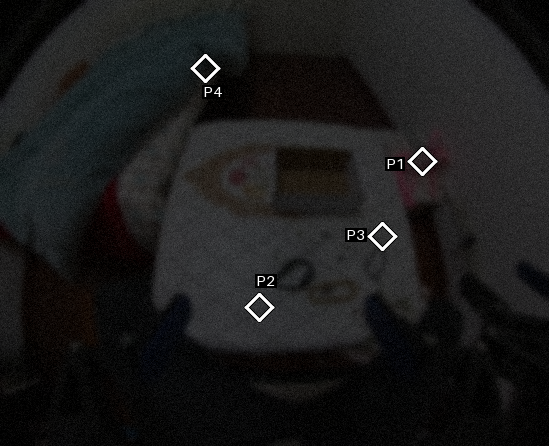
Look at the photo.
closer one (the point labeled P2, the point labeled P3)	The point labeled P2
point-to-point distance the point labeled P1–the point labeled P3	634 mm
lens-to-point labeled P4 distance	653 mm
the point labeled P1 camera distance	750 mm
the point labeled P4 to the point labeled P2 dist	925 mm
